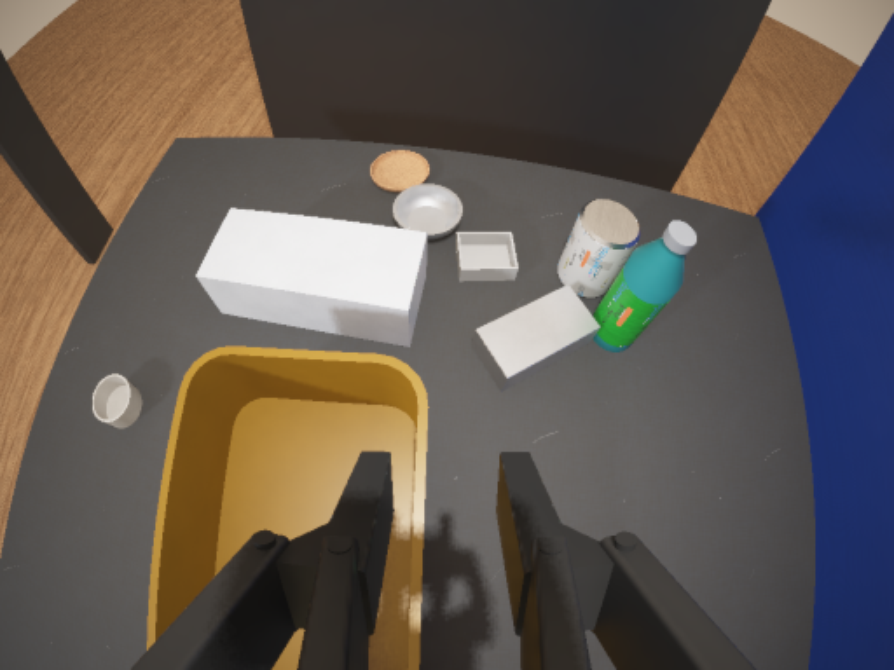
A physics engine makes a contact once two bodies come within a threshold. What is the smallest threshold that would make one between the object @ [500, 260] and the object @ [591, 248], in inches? 2
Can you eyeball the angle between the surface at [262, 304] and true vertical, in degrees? 0
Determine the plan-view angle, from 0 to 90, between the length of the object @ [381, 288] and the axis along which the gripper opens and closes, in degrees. 9
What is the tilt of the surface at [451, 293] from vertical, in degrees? 90
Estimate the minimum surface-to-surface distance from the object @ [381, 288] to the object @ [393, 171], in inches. 5
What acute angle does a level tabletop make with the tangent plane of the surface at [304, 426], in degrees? 0
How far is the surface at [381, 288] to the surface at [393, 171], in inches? 11
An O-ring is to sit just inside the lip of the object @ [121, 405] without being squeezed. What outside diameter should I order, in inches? 2
